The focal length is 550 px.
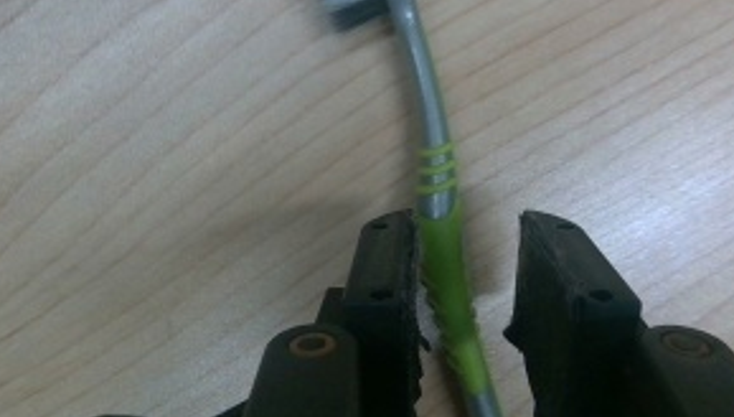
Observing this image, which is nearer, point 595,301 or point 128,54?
point 595,301

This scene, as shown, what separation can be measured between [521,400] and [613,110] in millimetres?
67

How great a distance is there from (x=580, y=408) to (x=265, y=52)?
0.290ft

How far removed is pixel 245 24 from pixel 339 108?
25mm

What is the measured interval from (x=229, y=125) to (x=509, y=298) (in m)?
0.069

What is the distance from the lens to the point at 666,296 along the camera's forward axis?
4.62 inches

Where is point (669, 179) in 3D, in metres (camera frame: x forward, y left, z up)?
(0.115, -0.066, 0.006)

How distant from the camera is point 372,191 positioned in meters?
0.117

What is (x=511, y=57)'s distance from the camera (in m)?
0.114

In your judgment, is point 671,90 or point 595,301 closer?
point 595,301

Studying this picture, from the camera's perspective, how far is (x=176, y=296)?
120 millimetres

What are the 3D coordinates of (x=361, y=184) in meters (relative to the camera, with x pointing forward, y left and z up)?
(0.117, 0.001, 0.005)

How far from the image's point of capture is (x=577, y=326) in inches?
2.75

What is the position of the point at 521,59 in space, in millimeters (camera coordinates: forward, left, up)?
(114, -32, 31)

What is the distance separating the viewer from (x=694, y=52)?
11.3cm

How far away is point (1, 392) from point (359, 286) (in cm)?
9.3

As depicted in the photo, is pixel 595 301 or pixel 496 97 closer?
pixel 595 301

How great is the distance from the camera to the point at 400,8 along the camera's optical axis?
0.107 m

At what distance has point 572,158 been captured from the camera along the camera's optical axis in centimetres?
11.6

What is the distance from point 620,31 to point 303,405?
0.326 feet

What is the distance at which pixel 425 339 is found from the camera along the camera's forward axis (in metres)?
0.115
